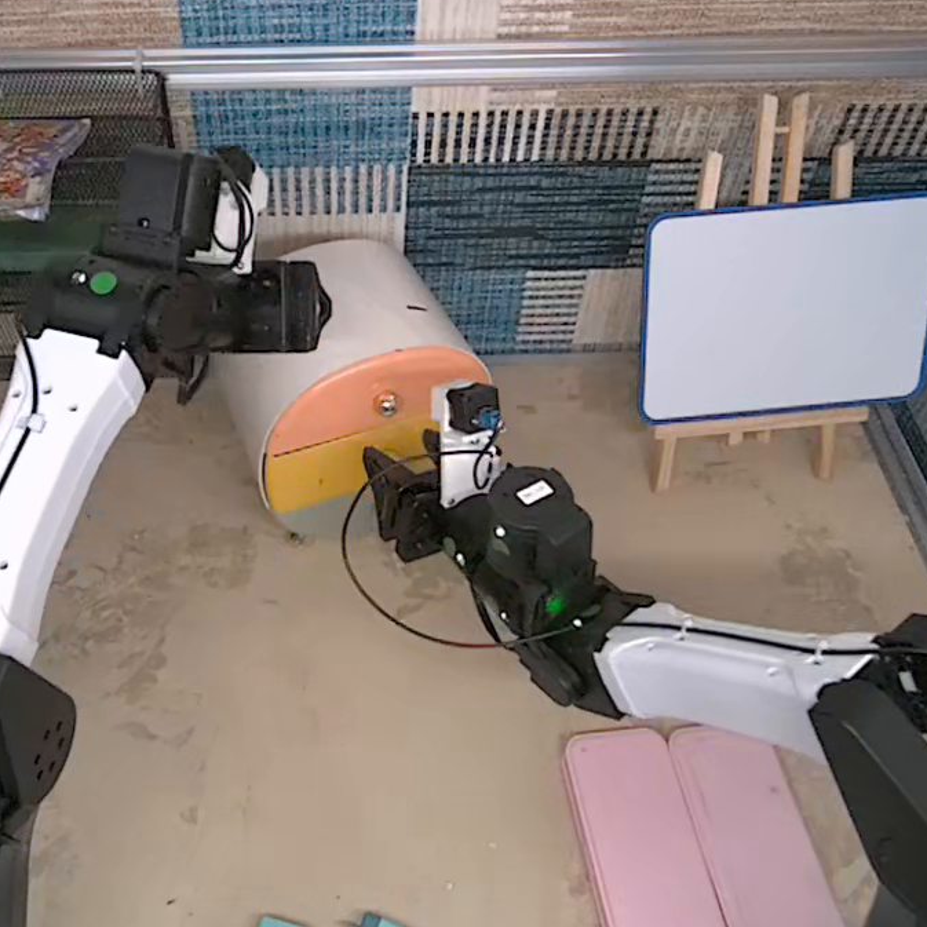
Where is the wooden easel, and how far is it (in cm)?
(795, 109), 97.1 cm
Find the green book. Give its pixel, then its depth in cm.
(105, 241), 64.9 cm
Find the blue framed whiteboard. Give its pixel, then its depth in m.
(818, 300), 1.024 m
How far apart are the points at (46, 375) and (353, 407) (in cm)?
37.0
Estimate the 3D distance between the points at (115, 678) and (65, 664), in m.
0.05
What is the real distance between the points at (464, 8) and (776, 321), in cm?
43.0
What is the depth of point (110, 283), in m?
0.59
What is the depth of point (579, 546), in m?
0.69
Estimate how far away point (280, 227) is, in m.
1.13
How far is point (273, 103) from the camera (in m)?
1.01
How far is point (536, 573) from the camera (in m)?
0.71
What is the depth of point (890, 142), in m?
1.06
